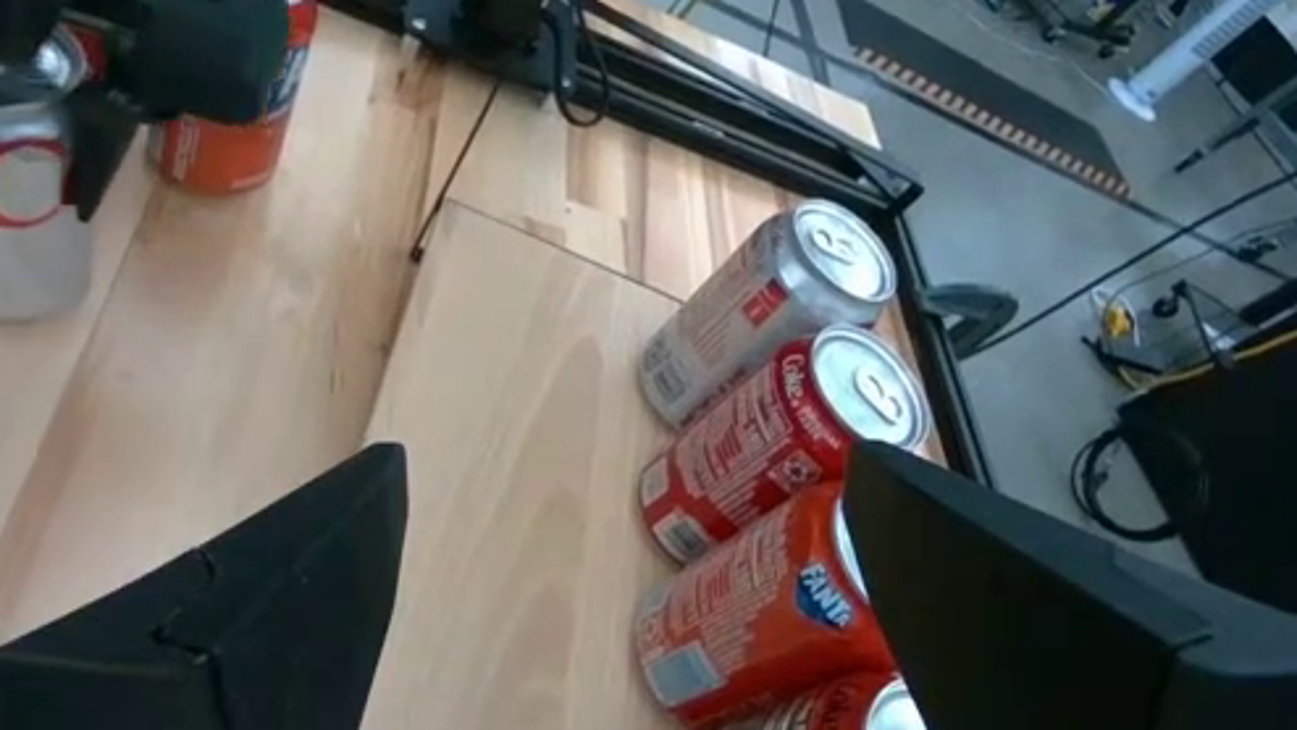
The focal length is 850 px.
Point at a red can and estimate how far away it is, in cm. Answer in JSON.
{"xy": [833, 395], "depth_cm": 30.6}
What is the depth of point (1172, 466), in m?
2.023
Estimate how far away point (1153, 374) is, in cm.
248.0
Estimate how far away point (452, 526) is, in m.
0.344
